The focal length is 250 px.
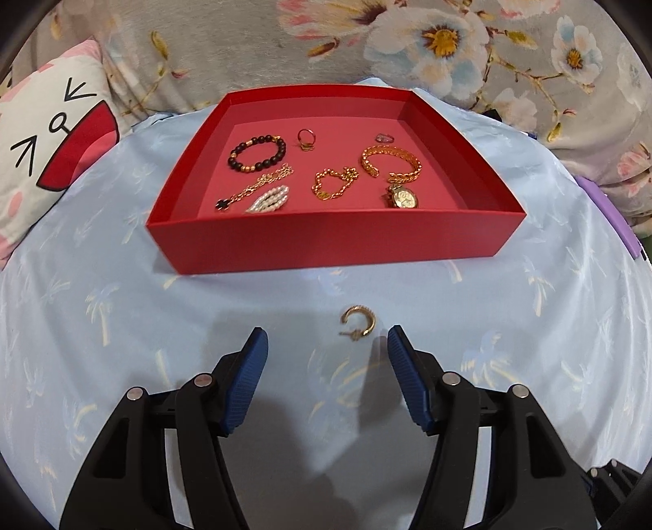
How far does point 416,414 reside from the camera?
6.8 cm

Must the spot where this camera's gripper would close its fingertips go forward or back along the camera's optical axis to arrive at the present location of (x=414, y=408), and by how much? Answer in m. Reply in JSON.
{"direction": "back", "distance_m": 0.059}

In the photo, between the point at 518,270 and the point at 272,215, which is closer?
the point at 272,215

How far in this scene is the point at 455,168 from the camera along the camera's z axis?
0.21m

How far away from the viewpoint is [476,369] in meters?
0.11

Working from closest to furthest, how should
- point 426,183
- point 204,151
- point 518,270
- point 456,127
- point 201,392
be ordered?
point 201,392 → point 518,270 → point 204,151 → point 426,183 → point 456,127

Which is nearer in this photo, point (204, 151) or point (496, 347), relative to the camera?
point (496, 347)

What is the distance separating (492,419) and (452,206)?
0.19 meters

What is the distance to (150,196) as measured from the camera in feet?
0.66

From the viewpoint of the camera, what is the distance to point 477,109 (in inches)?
14.40

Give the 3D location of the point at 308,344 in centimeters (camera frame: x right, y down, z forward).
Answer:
(-0.9, 4.1, 12.4)

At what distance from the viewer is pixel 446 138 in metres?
0.21

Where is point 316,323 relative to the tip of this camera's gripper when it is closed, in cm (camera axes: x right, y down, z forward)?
(-0.5, -0.3, 0.2)

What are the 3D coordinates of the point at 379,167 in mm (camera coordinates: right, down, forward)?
(52, -93, 225)

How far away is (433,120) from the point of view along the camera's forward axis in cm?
22.9

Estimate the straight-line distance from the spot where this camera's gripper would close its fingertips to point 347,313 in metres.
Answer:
0.01

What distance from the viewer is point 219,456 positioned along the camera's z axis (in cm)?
4.6

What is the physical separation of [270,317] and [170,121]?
391 mm

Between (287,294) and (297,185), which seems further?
(297,185)

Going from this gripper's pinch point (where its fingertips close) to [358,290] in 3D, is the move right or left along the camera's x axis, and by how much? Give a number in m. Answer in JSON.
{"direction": "right", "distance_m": 0.019}

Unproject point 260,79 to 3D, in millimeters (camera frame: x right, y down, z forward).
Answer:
(-116, -324, 341)

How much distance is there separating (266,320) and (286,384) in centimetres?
3.7

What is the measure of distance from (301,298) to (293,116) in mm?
257

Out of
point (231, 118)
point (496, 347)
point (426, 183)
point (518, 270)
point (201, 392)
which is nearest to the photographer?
point (201, 392)

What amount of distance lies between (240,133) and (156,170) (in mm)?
111

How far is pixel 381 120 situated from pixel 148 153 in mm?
318

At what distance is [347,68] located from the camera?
32.8 cm
